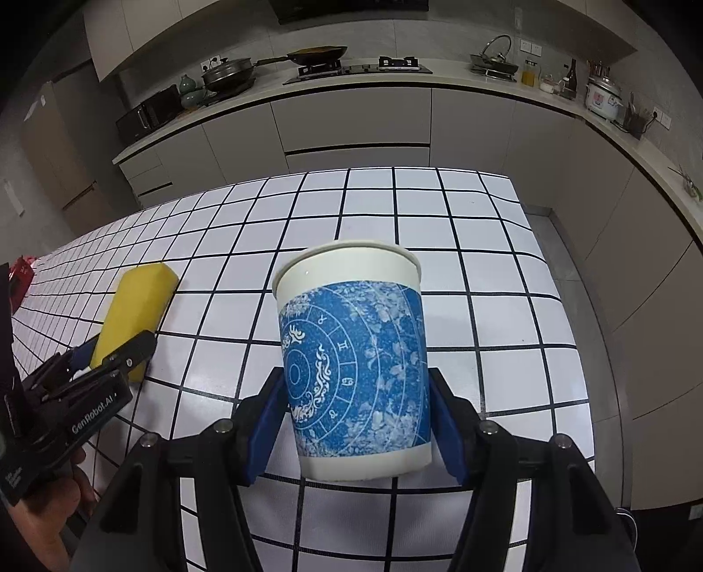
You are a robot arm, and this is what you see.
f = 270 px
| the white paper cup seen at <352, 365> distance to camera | 8.5 centimetres. |
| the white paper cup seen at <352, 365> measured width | 5.3 centimetres. |
